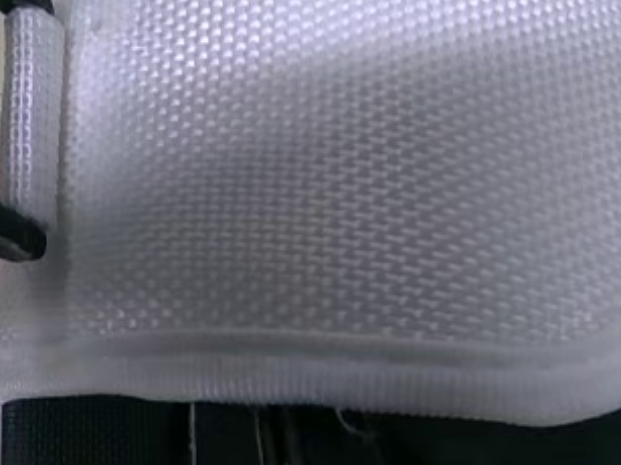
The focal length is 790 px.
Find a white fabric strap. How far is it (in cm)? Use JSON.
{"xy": [35, 35], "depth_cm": 7.8}
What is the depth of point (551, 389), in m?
0.074
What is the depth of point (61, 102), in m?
0.082
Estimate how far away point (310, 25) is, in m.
0.077
